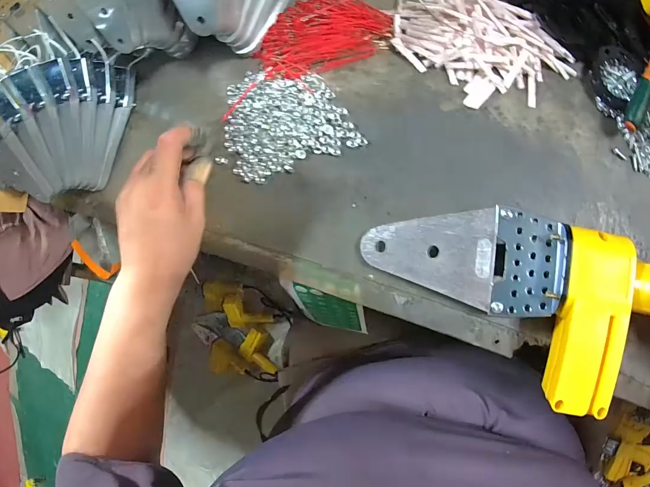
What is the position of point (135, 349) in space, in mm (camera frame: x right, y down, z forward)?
(-148, 80, 251)

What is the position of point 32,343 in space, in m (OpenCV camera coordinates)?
(-1.627, 0.504, 1.515)

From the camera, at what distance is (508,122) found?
24.0 cm

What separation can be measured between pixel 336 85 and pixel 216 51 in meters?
0.133

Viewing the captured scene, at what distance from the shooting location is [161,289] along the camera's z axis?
25.9 centimetres

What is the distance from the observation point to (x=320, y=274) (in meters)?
0.278

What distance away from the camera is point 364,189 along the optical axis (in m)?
0.270

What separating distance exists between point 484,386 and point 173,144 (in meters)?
0.306

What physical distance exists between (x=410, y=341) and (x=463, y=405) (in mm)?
113

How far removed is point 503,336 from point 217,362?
1088 millimetres

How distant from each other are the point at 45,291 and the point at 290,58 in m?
0.919

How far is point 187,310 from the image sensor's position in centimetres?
125.0

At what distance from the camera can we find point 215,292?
1.165m

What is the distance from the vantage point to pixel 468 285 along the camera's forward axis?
225 mm

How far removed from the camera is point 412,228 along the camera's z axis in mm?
242

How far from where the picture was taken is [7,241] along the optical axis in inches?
25.66

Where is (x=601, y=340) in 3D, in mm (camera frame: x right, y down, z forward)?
(167, 48, 167)
